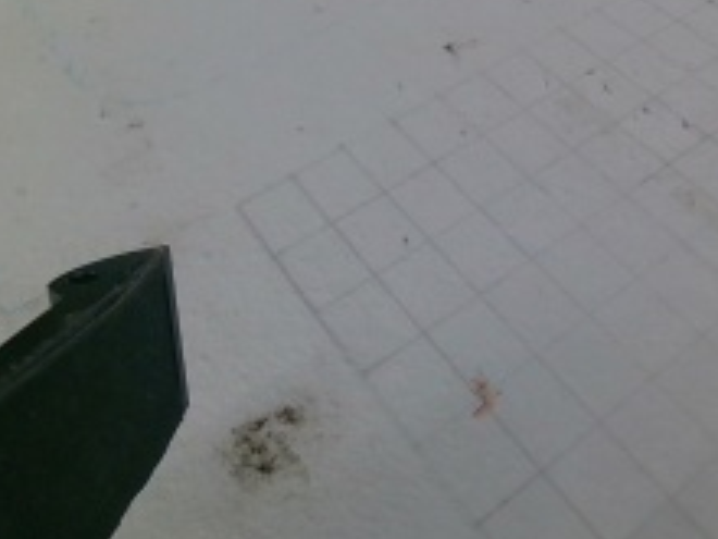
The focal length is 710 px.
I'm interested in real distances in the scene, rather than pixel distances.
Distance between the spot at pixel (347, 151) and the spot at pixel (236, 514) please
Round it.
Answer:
approximately 0.12 m
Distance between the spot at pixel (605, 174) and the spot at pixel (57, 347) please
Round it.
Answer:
approximately 0.19 m
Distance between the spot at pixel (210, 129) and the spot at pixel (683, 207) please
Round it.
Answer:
approximately 0.16 m
